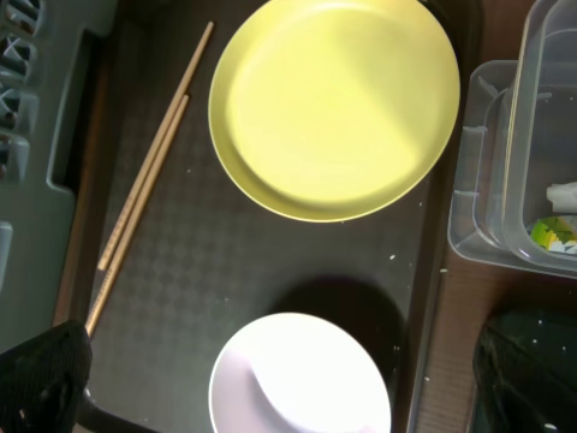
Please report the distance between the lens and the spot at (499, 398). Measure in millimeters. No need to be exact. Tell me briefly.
The spot at (499, 398) sits about 87 mm away.
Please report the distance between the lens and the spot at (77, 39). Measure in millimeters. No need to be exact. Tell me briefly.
The spot at (77, 39) sits about 338 mm away.
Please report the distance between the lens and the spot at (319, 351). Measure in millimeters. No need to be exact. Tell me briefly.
The spot at (319, 351) sits about 285 mm away.
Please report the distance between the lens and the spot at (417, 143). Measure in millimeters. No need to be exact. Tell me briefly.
The spot at (417, 143) sits about 285 mm away.
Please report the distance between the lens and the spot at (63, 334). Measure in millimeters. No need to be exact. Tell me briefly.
The spot at (63, 334) sits about 84 mm away.
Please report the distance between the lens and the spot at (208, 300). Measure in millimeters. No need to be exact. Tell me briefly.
The spot at (208, 300) sits about 322 mm away.
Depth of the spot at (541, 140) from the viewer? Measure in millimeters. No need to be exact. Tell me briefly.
Approximately 266 mm.
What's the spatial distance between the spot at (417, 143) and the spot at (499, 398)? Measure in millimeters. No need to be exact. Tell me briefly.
That's roughly 224 mm.
